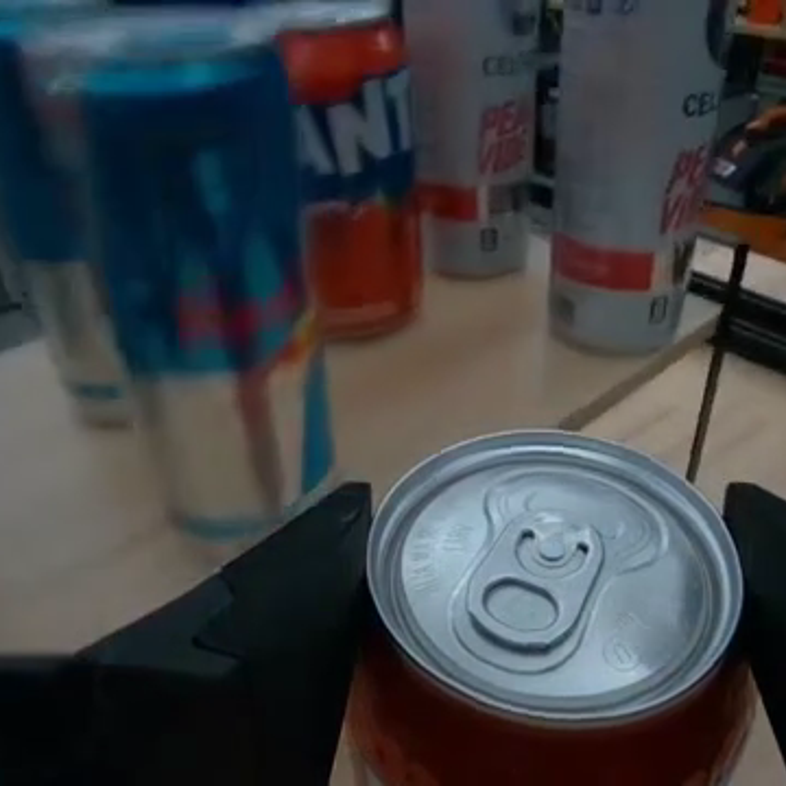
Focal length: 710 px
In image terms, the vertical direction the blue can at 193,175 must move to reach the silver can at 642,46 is up.
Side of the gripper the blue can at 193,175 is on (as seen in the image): left
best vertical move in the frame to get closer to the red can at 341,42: up
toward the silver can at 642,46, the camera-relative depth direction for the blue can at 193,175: farther
